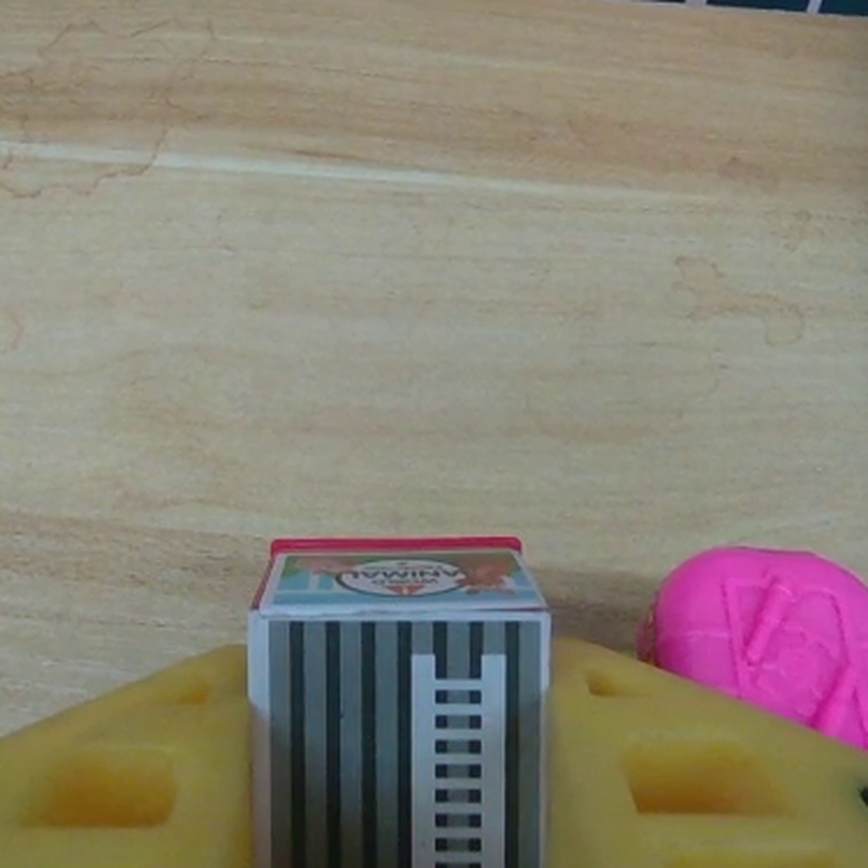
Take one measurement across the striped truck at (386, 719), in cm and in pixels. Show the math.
True span ≈ 2.4 cm
Edges: (251, 719), (545, 719)
Span in pixels = 545 − 251 = 294 px
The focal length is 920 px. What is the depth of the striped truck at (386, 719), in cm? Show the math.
Depth = focal length × true span ÷ span in pixels = 920 × 2.4 ÷ 294 = 7.5 cm
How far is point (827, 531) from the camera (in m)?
0.13
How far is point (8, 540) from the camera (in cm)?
13.4
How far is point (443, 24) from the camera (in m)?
0.19
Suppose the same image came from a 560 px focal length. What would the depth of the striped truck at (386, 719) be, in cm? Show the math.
Depth = focal length × true span ÷ span in pixels = 560 × 2.4 ÷ 294 = 4.6 cm
